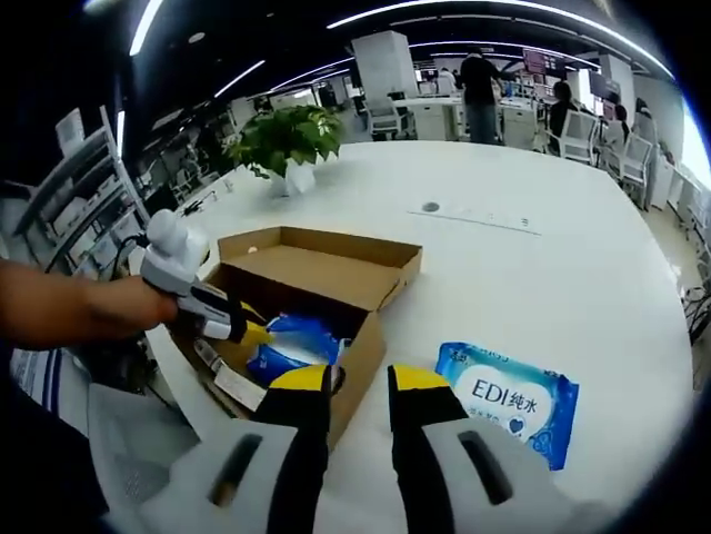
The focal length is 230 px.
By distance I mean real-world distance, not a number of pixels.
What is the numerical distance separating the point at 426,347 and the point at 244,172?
149.1 centimetres

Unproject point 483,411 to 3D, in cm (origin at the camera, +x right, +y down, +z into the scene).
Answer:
(11.7, 13.6, 15.9)

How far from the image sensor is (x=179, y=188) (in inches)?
169.77

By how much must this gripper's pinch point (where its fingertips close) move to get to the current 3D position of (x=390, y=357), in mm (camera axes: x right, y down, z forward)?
(30, 60, 139)

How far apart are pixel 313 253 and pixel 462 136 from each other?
3345 millimetres

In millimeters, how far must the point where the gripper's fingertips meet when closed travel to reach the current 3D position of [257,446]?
90

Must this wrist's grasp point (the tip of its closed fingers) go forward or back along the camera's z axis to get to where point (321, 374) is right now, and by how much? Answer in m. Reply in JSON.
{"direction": "back", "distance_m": 0.032}

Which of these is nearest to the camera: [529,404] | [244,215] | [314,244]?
[529,404]

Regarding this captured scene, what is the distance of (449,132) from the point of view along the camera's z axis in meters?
2.66

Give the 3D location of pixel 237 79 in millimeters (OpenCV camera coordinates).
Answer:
(-2974, -4581, 3924)

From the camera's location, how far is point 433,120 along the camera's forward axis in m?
2.50

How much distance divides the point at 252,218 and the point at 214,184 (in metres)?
1.11

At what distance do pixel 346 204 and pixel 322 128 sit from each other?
0.27 m

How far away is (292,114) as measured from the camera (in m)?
0.57

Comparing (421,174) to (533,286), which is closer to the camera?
(533,286)

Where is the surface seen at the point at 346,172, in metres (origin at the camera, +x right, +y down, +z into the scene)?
(-0.036, -0.317, 0.783)

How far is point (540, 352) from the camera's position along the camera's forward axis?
206 millimetres

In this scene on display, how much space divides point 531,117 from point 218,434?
3227 mm

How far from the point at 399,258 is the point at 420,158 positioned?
55.5 centimetres

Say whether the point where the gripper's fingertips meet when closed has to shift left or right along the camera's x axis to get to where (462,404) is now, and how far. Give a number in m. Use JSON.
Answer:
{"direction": "right", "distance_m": 0.086}

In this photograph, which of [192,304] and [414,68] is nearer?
[192,304]

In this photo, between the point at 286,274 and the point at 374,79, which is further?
the point at 374,79

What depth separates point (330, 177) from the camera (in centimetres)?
78.5

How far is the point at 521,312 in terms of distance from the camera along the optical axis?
25.6cm

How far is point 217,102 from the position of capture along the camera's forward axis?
4.35 metres

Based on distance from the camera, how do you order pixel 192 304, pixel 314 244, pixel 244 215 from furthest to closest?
pixel 244 215 → pixel 314 244 → pixel 192 304

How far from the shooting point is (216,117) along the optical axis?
4542 millimetres
